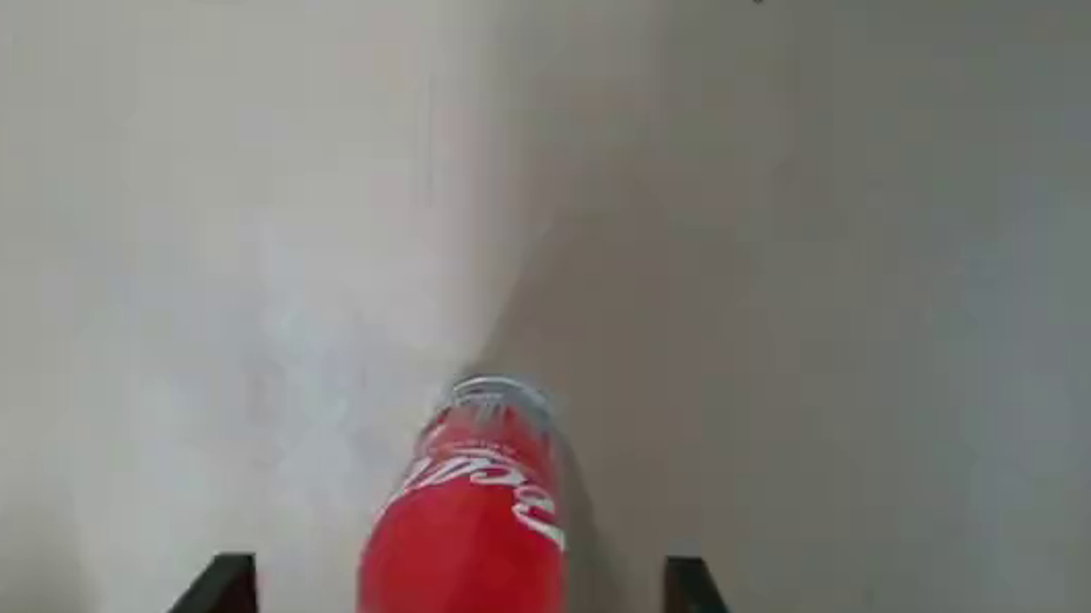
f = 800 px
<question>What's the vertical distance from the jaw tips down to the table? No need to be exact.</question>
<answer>About 15 centimeters</answer>
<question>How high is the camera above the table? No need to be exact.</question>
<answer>About 29 centimeters</answer>
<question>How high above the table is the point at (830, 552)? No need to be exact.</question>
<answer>About 0 centimeters</answer>
